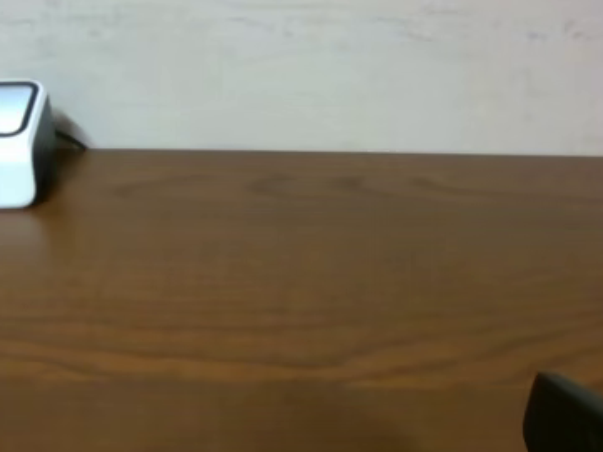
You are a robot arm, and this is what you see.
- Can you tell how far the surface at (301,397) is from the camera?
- Around 12.3 inches.
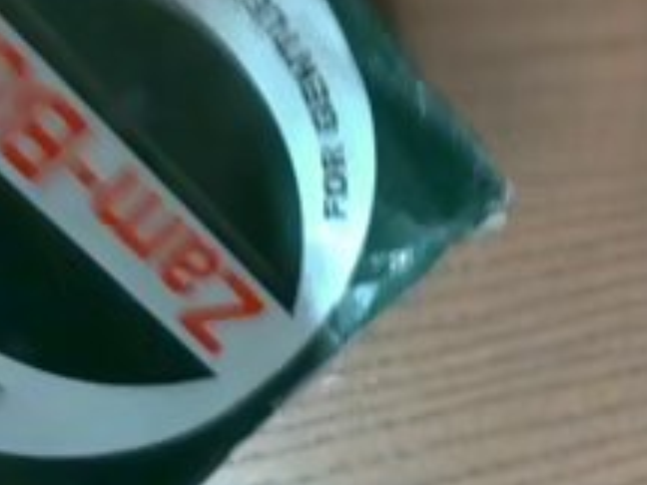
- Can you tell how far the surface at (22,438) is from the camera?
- Around 3.5 inches.
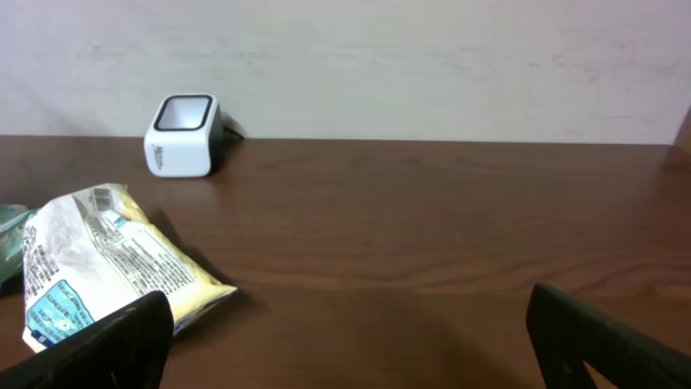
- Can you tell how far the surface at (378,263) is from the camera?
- Around 13.9 inches.
